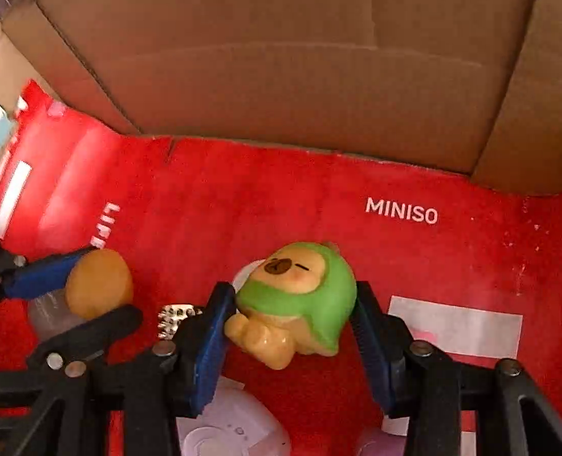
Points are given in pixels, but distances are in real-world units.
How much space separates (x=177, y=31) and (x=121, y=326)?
130mm

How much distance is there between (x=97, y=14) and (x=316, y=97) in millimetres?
110

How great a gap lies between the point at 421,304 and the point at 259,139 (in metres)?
0.118

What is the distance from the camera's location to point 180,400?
6.5 cm

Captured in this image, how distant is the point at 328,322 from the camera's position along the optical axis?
94 mm

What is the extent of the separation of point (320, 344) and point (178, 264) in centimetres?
9.1

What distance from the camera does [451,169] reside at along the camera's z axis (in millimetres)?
131

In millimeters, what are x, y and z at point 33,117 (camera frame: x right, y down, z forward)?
(-184, -78, 166)

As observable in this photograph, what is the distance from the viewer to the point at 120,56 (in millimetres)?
126

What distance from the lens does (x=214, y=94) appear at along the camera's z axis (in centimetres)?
14.0

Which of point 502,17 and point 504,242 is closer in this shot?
point 502,17

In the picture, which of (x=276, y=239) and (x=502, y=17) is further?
(x=276, y=239)

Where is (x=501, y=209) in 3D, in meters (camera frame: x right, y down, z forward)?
(0.106, -0.008, 0.123)

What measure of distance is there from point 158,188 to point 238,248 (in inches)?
2.70

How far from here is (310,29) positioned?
89 millimetres

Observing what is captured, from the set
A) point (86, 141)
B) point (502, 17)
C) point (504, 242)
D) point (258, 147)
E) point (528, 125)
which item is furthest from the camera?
point (86, 141)

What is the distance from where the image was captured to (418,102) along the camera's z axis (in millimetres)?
103

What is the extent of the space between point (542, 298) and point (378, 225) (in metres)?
0.089

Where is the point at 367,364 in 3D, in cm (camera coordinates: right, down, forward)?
(2.6, 4.3, 8.8)

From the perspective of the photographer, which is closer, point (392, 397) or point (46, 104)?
point (392, 397)

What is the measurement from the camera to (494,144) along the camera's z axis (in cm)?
10.3

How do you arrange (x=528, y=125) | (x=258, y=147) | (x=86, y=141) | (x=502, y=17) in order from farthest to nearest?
(x=86, y=141), (x=258, y=147), (x=528, y=125), (x=502, y=17)

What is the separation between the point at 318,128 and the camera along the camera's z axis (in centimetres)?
14.1
